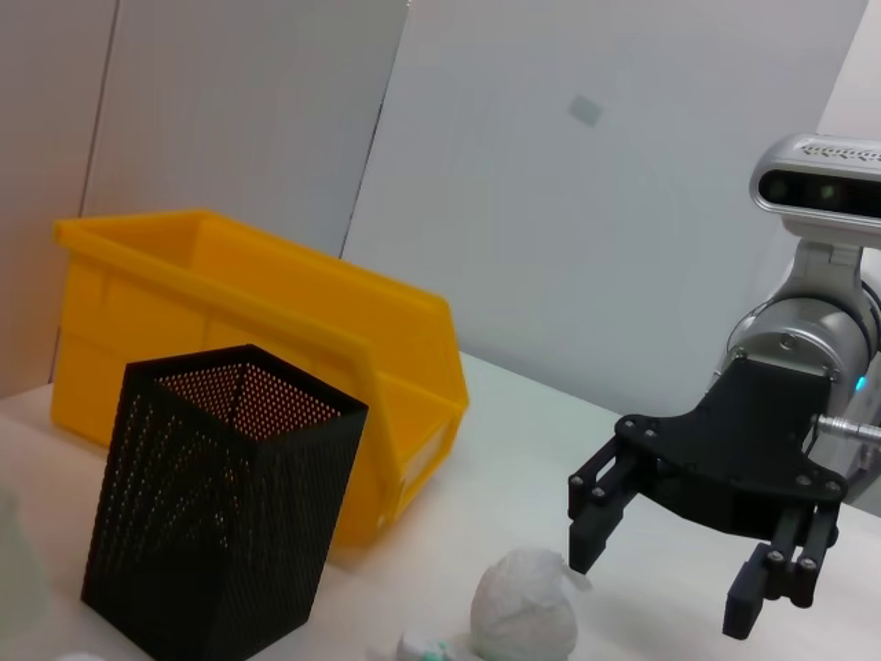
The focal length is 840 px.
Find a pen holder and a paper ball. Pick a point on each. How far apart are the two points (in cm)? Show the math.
Pen holder: pixel (222, 517), depth: about 30.8 cm
Paper ball: pixel (523, 606), depth: about 37.1 cm
Offset in the image plane: about 12.9 cm
Depth offset = 37.1 - 30.8 = 6.3 cm
Distance = sqrt(offset in the image plane^2 + depth offset^2) = sqrt(12.9^2 + 6.3^2) = 14.4 cm
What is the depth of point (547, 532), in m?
0.540
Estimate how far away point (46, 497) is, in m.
0.419
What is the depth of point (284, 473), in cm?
31.8
